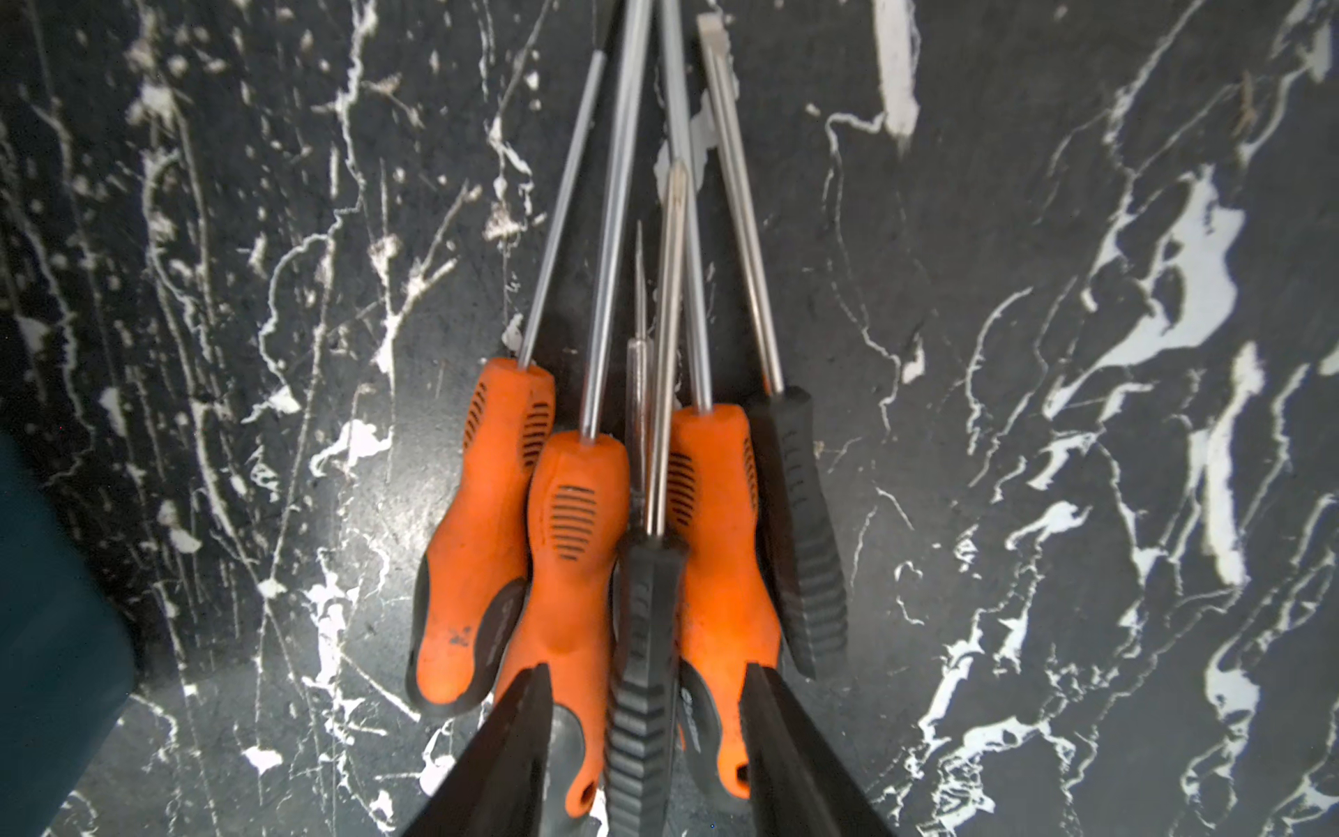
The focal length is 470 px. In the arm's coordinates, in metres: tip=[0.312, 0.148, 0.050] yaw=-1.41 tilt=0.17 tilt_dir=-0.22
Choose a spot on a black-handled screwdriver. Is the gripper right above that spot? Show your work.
Black-handled screwdriver: pixel (649, 593)
Spot straight below the gripper: (652, 657)
Gap right in the image: about -0.001 m
Gap up in the image: about 0.014 m
Image right, in the arm's axes = (cos(yaw), sin(yaw)) = (cos(-1.41), sin(-1.41)) = (0.160, -0.987)
Image up, in the arm's axes = (-sin(yaw), cos(yaw)) = (0.987, 0.160)
Move = gap right * image right + gap up * image up = -0.001 * (0.160, -0.987) + 0.014 * (0.987, 0.160) = (0.014, 0.003) m
Target = tip + move = (0.312, 0.148) + (0.014, 0.003) = (0.326, 0.151) m
Distance to move = sqrt(0.014^2 + 0.003^2) = 0.014 m
Lined up (within 0.02 m)? 0.014 < 0.02, so yes
